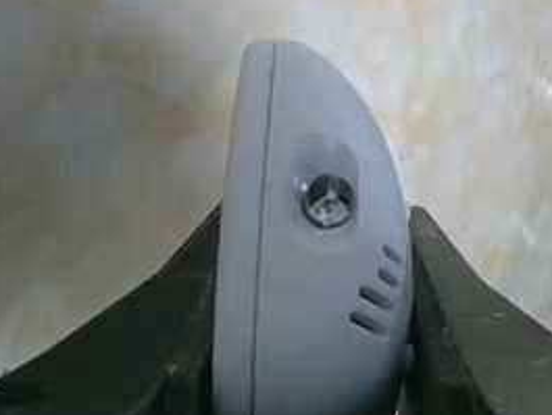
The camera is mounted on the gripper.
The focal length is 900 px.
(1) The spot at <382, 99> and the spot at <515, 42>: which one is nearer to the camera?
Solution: The spot at <382, 99>.
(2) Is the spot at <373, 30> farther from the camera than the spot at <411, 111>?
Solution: No.
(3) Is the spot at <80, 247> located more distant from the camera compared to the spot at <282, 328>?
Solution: Yes.
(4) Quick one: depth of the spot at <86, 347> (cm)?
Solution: 8.9 cm.
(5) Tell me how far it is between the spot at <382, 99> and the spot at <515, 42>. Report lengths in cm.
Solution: 8.6 cm.
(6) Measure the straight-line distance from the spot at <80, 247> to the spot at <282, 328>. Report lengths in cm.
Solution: 5.9 cm.
